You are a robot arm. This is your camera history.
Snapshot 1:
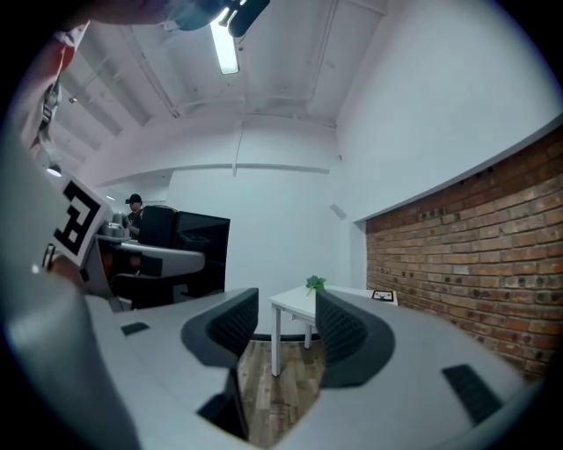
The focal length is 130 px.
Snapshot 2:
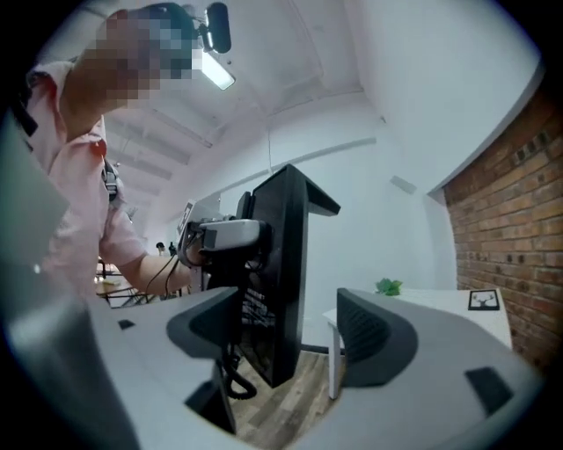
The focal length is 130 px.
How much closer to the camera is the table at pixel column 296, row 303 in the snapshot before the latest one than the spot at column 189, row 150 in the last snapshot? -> 1.78 m
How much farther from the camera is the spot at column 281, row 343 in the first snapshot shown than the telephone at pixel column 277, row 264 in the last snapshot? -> 1.15 m
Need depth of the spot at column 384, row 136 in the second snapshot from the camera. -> approximately 1.02 m
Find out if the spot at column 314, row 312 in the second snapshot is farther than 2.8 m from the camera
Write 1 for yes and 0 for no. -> 0
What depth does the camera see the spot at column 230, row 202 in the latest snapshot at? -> approximately 1.92 m
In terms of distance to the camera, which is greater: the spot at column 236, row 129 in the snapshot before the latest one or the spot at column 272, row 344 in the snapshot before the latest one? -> the spot at column 236, row 129 in the snapshot before the latest one
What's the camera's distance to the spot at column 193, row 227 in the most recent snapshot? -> approximately 0.16 m
